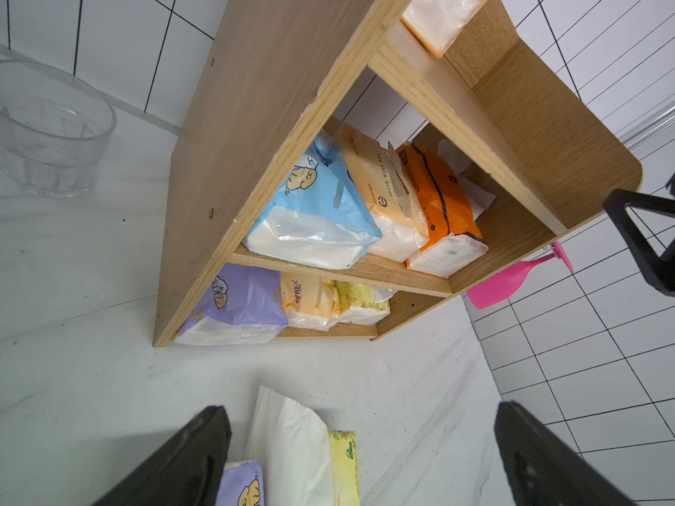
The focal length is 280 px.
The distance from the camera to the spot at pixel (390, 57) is 0.116 m.
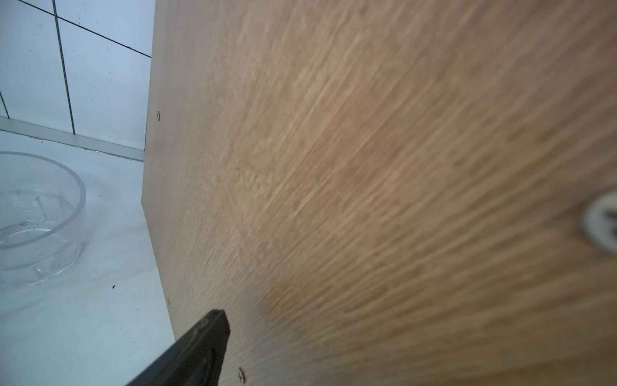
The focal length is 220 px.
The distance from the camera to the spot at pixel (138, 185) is 0.299 m.
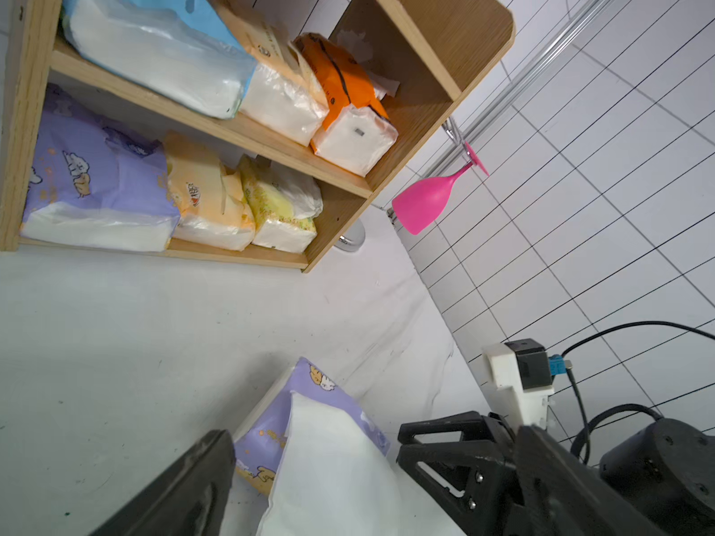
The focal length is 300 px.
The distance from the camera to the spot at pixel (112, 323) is 0.267 m.
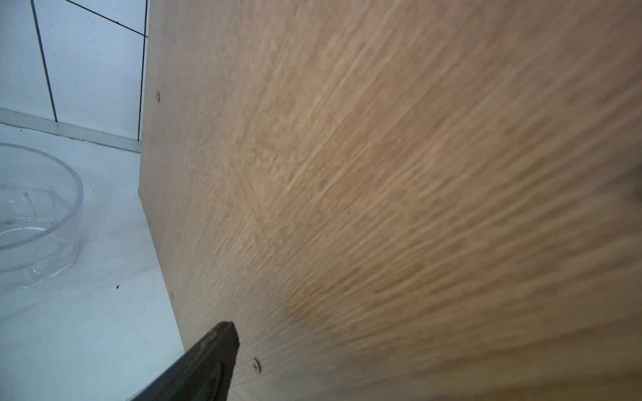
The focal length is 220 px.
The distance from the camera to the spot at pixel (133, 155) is 0.301 m.
